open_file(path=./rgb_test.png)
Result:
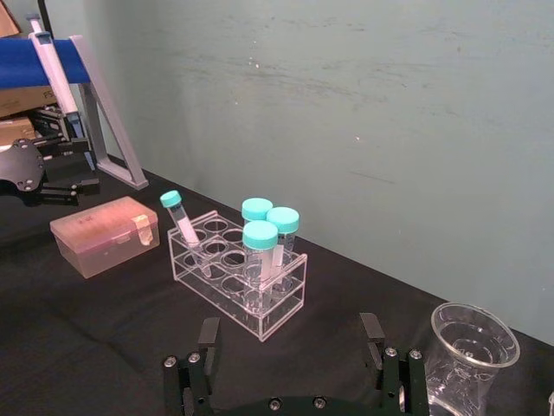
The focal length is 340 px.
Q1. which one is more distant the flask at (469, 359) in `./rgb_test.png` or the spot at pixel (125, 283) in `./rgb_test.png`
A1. The spot at pixel (125, 283) in `./rgb_test.png`

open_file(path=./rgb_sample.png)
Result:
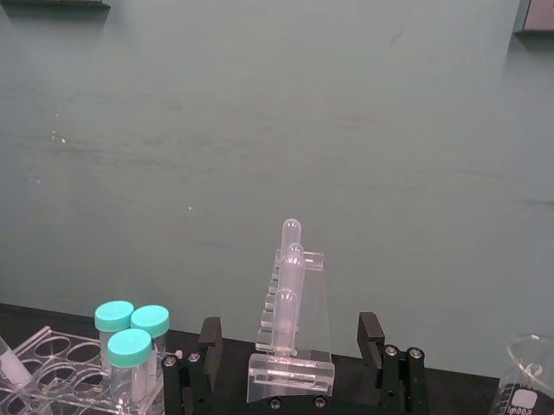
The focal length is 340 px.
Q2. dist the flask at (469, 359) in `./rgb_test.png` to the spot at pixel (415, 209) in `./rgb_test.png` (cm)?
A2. 66.1 centimetres

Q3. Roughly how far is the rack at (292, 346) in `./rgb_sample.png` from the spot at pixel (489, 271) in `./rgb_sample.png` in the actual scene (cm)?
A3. 74.3 centimetres

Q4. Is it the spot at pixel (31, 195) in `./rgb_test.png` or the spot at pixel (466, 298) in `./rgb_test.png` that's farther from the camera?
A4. The spot at pixel (466, 298) in `./rgb_test.png`

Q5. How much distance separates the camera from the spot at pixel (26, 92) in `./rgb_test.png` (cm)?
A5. 156.3 centimetres

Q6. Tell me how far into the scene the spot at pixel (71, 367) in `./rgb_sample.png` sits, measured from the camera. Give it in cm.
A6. 35.6 centimetres

